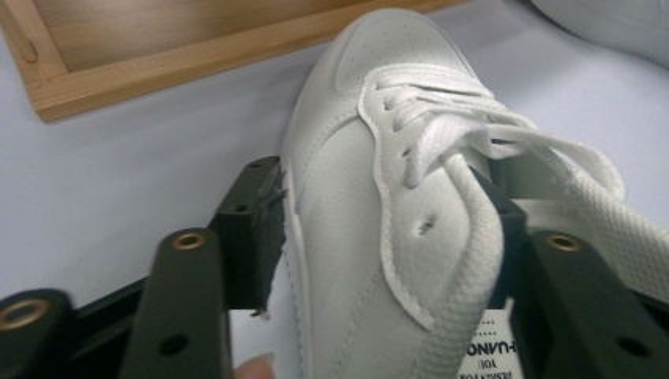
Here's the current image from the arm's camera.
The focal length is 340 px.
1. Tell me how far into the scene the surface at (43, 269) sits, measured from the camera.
5.5 inches, roughly.
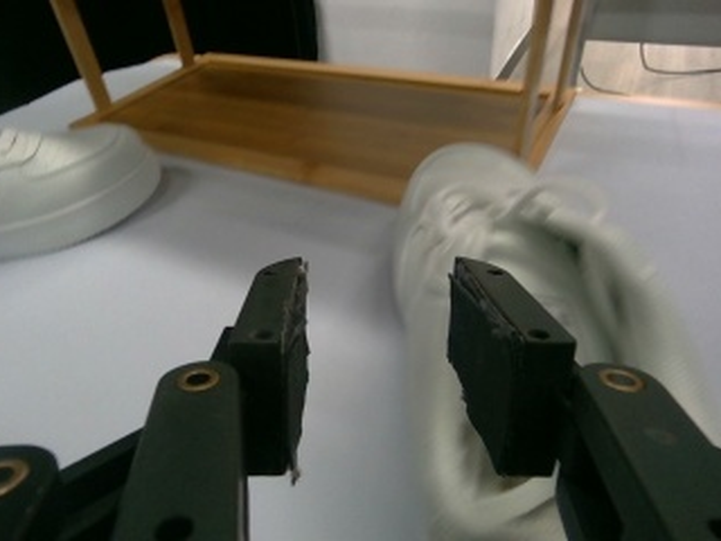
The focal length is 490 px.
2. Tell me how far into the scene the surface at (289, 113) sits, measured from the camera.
19.2 inches, roughly.
